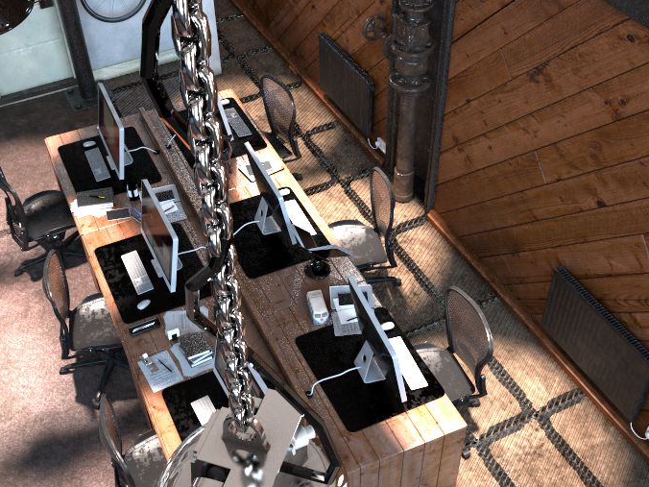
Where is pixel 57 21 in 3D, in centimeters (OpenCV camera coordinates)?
(-281, -232, 898)

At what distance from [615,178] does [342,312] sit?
195 centimetres

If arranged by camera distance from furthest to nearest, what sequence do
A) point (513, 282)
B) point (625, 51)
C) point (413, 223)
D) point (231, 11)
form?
1. point (231, 11)
2. point (413, 223)
3. point (513, 282)
4. point (625, 51)

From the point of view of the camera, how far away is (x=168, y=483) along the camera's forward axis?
0.86m

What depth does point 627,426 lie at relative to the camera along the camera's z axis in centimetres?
592

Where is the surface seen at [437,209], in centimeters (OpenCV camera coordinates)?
(99, -29, 756)

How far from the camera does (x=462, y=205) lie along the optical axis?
713 centimetres

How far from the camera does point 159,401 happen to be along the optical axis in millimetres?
5307

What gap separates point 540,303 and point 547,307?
24 cm

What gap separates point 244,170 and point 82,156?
1.42m

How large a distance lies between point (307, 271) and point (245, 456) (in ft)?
17.5

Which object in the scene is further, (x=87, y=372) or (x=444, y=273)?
(x=444, y=273)

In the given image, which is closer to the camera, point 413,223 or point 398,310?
point 398,310

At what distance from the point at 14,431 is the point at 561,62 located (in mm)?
4503

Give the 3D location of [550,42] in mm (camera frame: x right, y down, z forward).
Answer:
(1413, -1252, 5460)

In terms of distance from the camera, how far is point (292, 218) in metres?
6.53

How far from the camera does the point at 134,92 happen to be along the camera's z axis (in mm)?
9216

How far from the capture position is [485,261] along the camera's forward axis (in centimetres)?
707

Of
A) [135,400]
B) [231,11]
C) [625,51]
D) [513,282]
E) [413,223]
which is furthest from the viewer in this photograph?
[231,11]

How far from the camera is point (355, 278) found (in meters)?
6.09

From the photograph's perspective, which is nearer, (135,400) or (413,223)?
(135,400)

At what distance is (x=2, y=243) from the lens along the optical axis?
7.49 metres

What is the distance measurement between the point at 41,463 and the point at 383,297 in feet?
9.60
